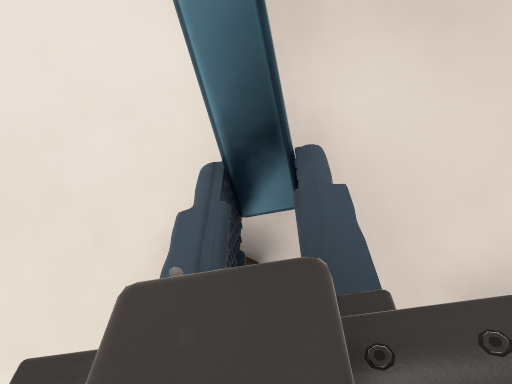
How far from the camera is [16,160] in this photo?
0.273 m

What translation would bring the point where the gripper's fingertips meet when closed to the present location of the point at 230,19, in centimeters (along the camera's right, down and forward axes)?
(-1.2, -4.6, -4.4)

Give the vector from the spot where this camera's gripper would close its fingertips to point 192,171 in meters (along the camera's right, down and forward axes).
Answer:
(-0.049, -0.011, 0.119)

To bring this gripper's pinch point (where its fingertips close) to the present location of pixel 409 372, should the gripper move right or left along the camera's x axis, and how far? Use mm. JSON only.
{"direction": "right", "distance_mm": 19}

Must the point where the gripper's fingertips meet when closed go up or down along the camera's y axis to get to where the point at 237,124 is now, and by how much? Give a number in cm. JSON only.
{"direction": "up", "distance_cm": 1.9}

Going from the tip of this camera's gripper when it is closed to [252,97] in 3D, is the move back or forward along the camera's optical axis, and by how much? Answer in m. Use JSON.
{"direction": "back", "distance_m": 0.031}

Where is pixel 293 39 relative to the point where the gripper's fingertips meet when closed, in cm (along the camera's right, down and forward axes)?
(1.7, -8.4, 6.9)

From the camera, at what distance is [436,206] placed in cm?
29.4

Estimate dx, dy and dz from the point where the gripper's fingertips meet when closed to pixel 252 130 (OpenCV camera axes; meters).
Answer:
(-0.005, -0.017, -0.024)

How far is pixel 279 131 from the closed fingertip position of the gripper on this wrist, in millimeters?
30

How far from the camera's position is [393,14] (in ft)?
0.719

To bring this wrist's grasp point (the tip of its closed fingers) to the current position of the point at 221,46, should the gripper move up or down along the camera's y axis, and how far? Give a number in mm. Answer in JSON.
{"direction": "up", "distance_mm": 40}

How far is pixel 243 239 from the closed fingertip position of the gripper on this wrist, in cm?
16.1

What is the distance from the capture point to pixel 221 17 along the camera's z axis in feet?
0.374

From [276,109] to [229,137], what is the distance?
0.74 inches

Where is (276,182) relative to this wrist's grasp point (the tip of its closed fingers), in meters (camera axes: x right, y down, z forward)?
(0.003, 0.000, -0.012)

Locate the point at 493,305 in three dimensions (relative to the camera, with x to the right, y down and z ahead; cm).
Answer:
(4.0, 1.9, 6.7)

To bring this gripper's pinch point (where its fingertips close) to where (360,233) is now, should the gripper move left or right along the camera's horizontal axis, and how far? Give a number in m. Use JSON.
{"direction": "right", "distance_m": 0.023}

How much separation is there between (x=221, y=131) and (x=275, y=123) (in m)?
0.018

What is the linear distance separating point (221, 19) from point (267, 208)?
0.228 feet
